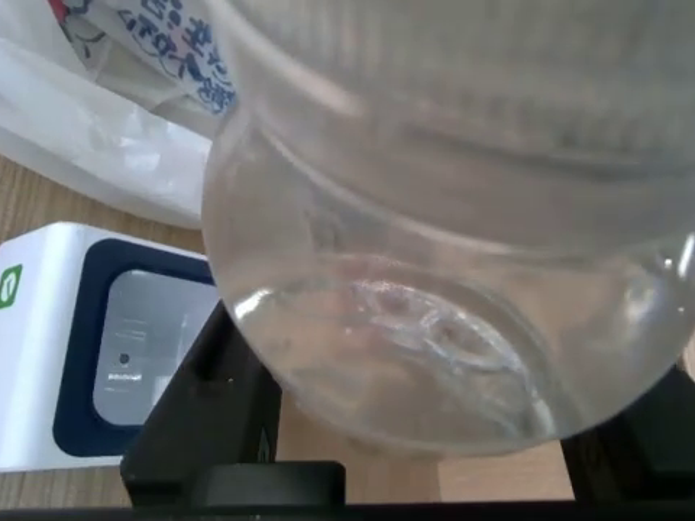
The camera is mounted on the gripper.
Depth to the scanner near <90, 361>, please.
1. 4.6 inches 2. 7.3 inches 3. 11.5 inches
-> 2
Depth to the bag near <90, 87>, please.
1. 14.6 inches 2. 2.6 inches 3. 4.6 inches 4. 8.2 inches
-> 4
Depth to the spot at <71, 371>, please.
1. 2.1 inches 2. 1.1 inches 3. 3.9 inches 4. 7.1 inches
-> 4
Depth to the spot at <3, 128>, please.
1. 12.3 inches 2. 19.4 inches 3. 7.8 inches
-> 3
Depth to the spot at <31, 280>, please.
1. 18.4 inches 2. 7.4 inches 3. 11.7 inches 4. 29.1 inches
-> 2
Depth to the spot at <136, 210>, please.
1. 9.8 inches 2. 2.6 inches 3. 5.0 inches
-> 1
